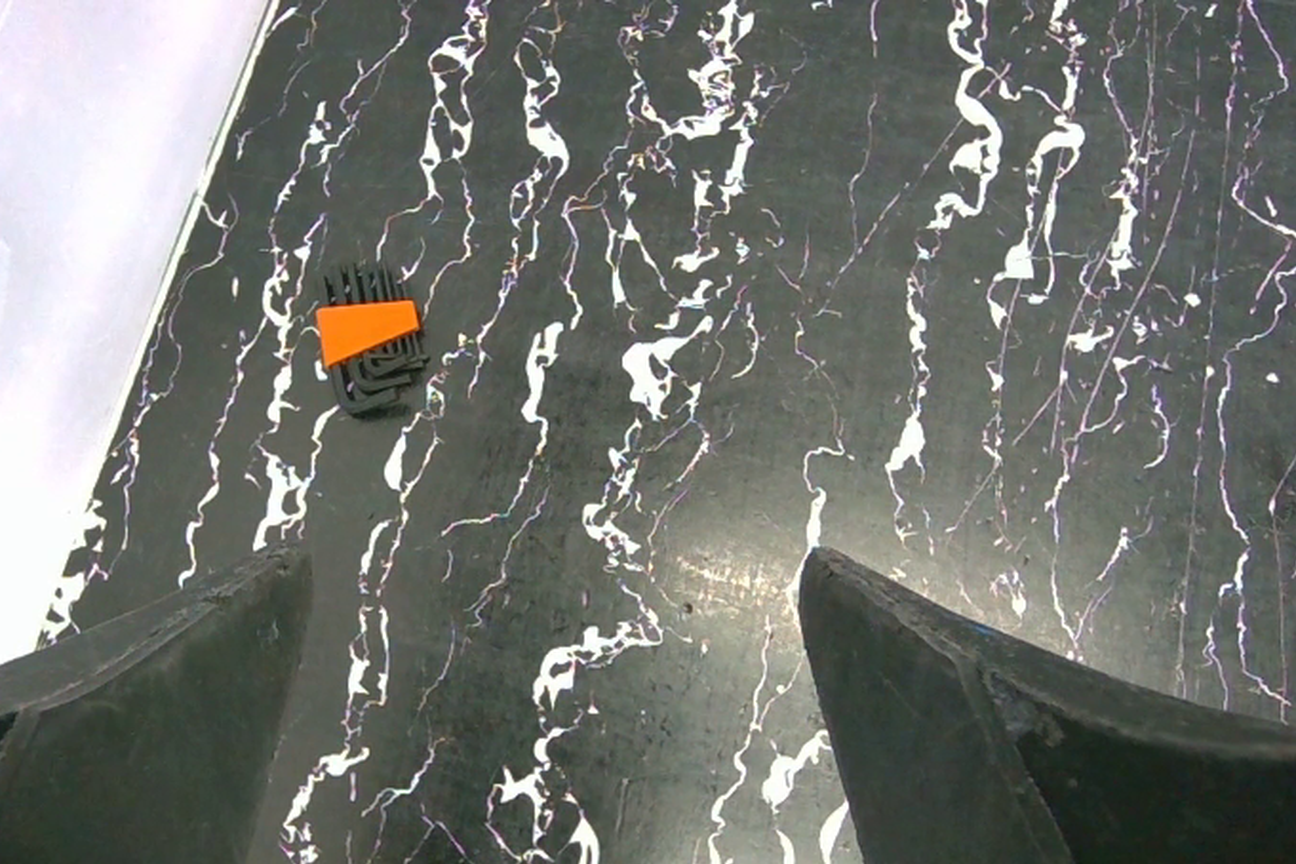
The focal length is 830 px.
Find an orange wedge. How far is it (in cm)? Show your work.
Location: (370, 353)
Edge pixels: (321, 347), (422, 330)
Apparent size = √((422 - 321)² + (347 - 330)²) = 102 px
True size ≈ 5.1 cm
Depth = focal length × true size / apparent size = 830 × 5.1 / 102 = 41.5 cm
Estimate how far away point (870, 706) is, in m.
0.115
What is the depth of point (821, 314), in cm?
40.0
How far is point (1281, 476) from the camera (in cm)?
36.4
